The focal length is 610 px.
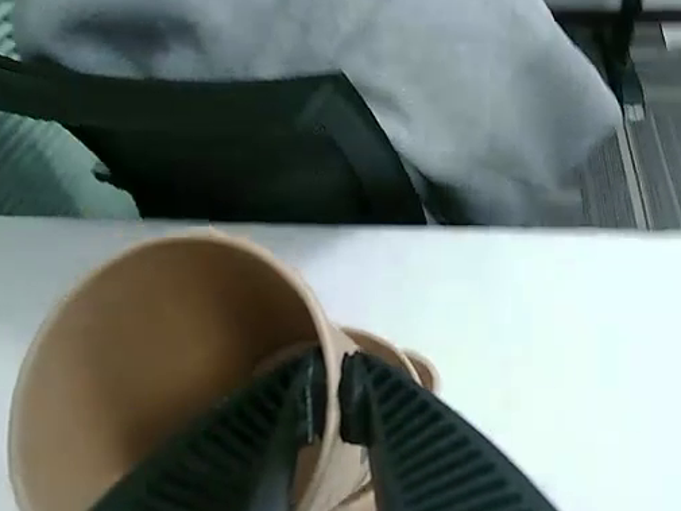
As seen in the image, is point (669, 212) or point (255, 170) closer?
point (255, 170)

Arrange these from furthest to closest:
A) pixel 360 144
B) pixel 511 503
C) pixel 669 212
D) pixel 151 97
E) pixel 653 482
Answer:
pixel 669 212, pixel 360 144, pixel 151 97, pixel 653 482, pixel 511 503

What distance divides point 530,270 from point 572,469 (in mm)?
164

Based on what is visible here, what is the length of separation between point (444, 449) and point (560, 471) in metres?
0.305

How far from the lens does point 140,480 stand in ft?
0.300

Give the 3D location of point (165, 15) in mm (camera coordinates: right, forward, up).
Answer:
(-121, 438, 166)

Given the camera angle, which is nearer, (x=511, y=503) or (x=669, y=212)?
(x=511, y=503)

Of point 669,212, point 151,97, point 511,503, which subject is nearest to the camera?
point 511,503

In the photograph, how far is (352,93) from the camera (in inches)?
16.23

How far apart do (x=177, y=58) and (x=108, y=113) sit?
0.073 metres

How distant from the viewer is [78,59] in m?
0.468

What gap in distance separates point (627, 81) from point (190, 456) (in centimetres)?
214.0

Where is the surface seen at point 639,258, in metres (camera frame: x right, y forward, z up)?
(0.234, 0.466, -0.002)

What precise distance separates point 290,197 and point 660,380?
329mm

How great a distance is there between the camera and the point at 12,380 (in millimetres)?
475

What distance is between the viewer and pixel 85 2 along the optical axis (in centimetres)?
44.0

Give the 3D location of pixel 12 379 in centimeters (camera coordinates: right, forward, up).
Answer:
(-24.9, 47.6, -9.5)

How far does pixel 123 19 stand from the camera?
1.465 ft

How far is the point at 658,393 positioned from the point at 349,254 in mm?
256

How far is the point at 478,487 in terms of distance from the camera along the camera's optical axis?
0.296ft

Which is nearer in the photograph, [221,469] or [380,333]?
[221,469]

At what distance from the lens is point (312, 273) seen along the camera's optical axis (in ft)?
1.669

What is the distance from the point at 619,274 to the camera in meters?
0.459
